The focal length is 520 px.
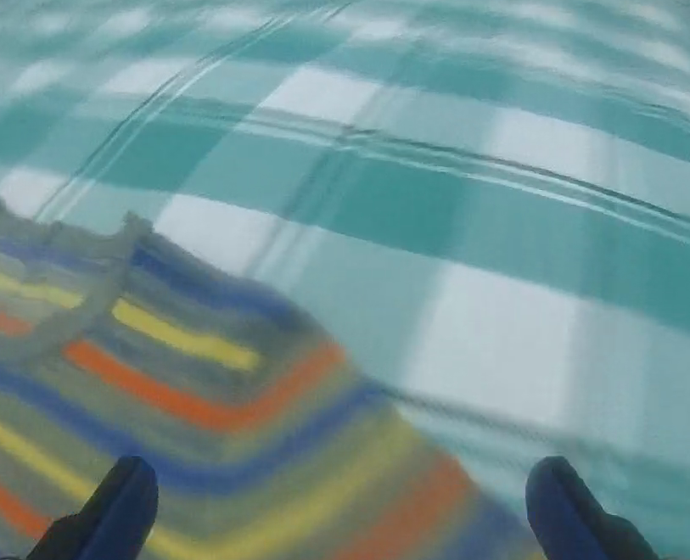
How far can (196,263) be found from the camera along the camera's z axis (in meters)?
0.26

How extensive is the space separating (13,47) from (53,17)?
122 millimetres

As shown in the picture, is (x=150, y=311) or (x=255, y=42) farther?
(x=255, y=42)

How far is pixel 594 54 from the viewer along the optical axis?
1.541ft

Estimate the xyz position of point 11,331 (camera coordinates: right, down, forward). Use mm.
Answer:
(-182, 25, 242)

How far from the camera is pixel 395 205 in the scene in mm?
292

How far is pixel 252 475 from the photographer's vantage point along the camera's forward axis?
19.3cm

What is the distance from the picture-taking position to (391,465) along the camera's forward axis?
19.2 cm

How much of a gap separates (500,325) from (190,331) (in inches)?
5.64

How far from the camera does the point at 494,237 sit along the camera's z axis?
10.69 inches

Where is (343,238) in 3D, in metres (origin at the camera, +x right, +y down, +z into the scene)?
(-0.001, -0.022, 0.277)

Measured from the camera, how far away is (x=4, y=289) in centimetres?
26.4

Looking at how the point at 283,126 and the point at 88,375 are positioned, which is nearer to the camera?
the point at 88,375

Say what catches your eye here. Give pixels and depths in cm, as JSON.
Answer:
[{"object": "shirt", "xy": [94, 442], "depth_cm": 20.1}]

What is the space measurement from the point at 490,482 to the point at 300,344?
0.10 meters

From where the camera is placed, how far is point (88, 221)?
0.969ft

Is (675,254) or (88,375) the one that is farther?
(675,254)

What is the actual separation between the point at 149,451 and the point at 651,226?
11.57 inches
